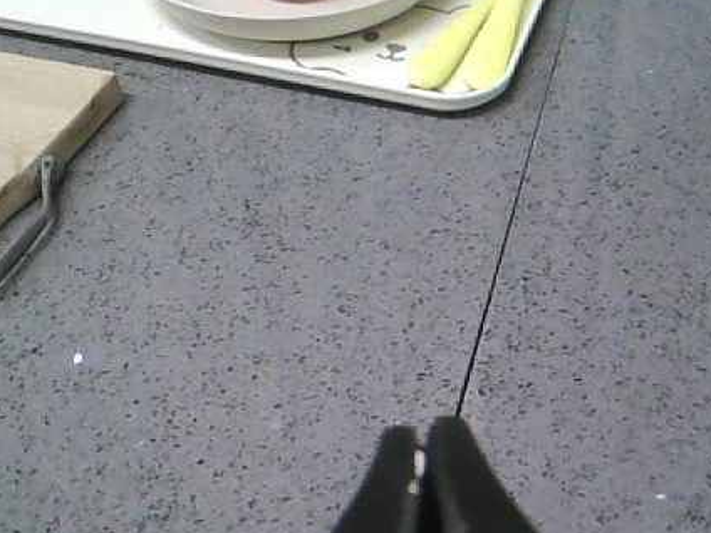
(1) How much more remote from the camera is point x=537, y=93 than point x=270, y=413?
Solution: Approx. 125 mm.
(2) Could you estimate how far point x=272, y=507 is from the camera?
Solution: Approx. 282 mm.
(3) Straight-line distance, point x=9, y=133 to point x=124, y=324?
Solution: Approx. 129 mm.
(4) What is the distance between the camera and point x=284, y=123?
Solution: Approx. 427 mm.
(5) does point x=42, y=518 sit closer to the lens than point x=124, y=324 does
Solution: Yes.
